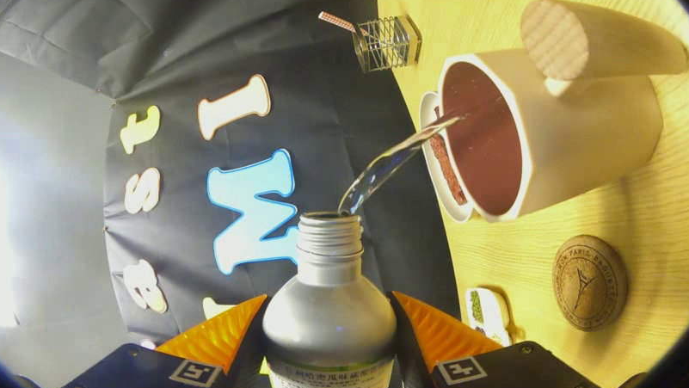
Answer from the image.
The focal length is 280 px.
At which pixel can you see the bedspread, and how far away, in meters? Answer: I don't see any bedspread in this image.
